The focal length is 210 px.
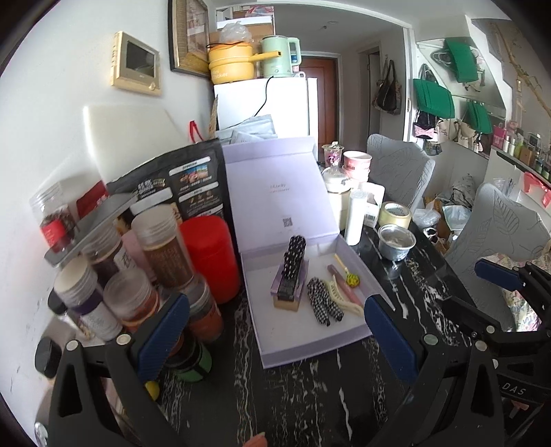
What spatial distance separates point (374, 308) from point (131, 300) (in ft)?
0.669

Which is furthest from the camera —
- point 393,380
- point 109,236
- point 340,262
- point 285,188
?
point 285,188

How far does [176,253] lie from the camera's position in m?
0.240

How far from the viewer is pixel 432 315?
31.0 cm

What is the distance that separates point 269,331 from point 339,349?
12.3 cm

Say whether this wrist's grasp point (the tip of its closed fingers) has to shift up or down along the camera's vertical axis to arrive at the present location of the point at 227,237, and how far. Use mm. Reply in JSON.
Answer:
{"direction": "up", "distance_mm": 27}

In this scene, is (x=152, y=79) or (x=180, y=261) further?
(x=152, y=79)

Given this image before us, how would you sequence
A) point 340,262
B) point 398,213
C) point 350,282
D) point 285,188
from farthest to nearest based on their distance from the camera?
point 398,213 → point 285,188 → point 340,262 → point 350,282

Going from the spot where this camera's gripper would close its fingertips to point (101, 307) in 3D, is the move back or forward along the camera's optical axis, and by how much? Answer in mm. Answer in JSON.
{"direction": "forward", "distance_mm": 34}

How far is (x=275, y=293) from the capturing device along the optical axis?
0.340 metres

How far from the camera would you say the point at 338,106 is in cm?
314.4

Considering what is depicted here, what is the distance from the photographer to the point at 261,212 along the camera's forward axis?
17.62 inches

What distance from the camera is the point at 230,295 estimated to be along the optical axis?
381 millimetres

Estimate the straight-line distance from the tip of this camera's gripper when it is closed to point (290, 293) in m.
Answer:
0.192

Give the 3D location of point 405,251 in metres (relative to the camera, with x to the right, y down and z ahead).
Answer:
(0.294, 0.043, 0.410)

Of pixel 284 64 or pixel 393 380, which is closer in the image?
pixel 393 380

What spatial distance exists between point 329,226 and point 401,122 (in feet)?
6.248

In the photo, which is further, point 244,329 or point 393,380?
point 244,329

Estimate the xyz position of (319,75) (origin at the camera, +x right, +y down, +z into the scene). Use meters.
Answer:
(0.801, -2.798, 2.917)

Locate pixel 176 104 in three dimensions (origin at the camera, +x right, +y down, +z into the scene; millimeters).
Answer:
(-357, -472, 607)

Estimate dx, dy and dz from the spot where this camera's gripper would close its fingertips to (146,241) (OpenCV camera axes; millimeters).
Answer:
(-149, -25, 83)

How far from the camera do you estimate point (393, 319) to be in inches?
3.06

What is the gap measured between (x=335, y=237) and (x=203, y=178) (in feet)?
1.006

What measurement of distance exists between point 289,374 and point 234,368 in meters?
0.087

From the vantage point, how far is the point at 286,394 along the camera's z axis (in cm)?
24.2

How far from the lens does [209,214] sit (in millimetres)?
412

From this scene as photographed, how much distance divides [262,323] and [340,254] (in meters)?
0.230
